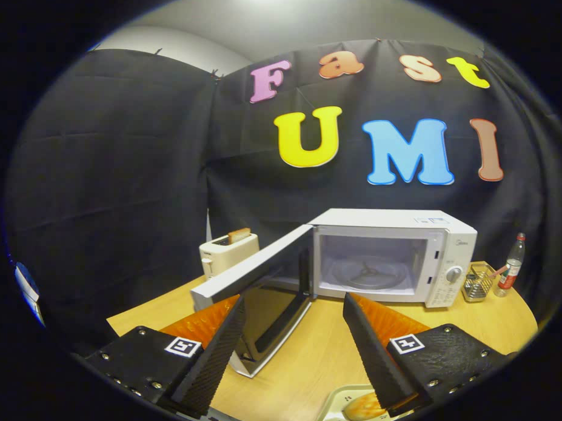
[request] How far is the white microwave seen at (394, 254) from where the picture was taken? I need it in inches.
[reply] 21.6in.
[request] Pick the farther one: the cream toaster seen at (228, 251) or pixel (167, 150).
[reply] Pixel (167, 150) sits farther back.
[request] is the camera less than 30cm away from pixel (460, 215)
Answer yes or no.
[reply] No.
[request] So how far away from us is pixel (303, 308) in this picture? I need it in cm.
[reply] It's 43.3cm away.
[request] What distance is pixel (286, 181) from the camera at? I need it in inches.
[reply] About 34.5in from the camera.
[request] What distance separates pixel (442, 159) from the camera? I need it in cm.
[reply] Around 54.2cm.
